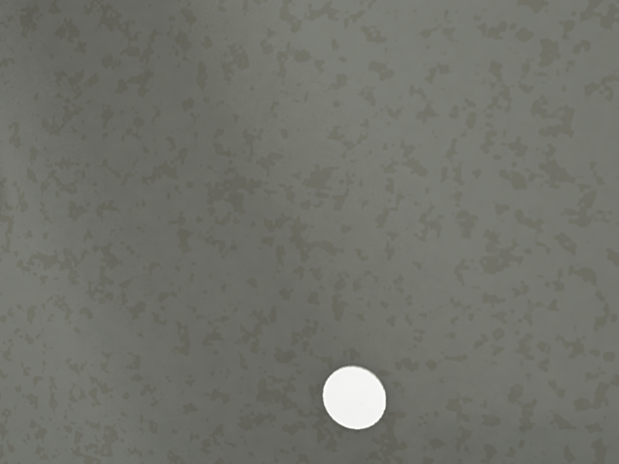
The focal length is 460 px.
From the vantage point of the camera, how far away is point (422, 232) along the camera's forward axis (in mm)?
152

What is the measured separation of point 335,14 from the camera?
0.15 meters

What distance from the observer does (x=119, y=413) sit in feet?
0.60

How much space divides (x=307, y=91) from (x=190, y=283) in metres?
0.08

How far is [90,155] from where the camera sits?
17.9cm

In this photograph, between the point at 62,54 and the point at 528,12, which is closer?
the point at 528,12

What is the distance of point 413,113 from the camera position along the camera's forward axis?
0.491 ft

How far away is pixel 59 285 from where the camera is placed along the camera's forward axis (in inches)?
7.34

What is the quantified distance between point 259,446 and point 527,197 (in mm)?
127

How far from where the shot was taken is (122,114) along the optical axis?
175 millimetres

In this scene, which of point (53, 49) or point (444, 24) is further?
point (53, 49)

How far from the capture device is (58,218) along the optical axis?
0.605 feet

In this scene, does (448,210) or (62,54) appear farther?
(62,54)

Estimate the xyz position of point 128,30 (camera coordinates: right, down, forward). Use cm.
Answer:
(-6.7, -7.5, 17.2)

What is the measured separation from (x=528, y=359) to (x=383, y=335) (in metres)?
0.05

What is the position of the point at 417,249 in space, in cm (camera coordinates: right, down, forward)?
(3.6, 0.6, 15.2)

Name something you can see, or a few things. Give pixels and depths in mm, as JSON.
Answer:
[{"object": "coin", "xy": [354, 397], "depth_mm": 158}]
